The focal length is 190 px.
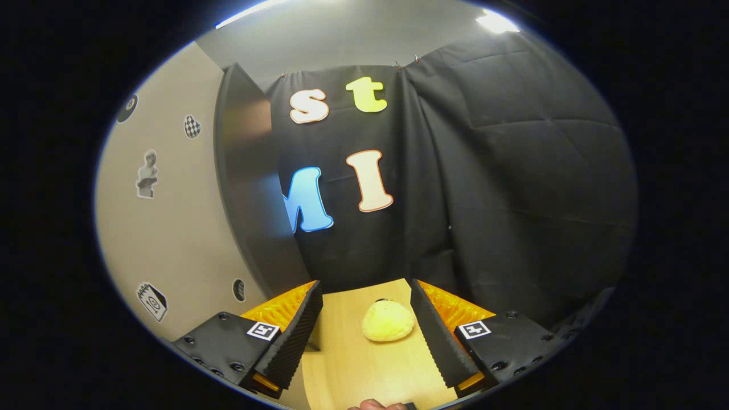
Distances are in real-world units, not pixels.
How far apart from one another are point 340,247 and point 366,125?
0.69 m

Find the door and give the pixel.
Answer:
[171,216]

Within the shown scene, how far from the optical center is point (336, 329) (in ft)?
1.71

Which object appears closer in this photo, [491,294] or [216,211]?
[216,211]

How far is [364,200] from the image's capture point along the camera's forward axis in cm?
83.4

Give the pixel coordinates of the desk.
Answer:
(364,370)

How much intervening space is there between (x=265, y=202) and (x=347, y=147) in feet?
1.72

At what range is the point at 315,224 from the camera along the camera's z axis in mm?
786

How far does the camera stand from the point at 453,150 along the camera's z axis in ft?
2.27

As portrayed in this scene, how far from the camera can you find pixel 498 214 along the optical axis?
564 millimetres

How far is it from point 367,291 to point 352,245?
0.854 feet

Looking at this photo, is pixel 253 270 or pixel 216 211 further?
pixel 253 270

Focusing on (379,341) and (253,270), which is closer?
(253,270)

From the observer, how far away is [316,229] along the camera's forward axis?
791 millimetres

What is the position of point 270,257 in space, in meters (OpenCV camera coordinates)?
(-0.215, 0.123, 0.360)

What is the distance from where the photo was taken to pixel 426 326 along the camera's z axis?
0.298 ft

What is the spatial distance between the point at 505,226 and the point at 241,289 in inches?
31.76

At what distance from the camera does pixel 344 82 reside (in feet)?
2.50

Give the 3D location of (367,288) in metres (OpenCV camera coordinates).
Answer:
(0.010, 0.426, 0.791)
